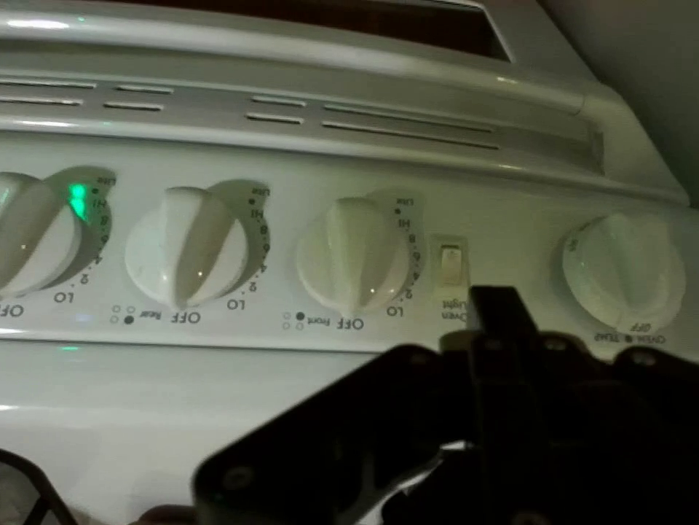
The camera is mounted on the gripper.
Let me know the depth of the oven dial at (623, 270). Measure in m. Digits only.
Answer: 0.234
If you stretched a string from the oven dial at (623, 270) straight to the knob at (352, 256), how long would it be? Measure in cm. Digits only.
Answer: 12.4
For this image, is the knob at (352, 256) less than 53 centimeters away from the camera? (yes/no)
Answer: yes
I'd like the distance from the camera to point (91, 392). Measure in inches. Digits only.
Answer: 8.7
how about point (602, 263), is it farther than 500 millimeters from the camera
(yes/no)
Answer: no
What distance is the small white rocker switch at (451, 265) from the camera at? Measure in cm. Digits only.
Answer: 25.2
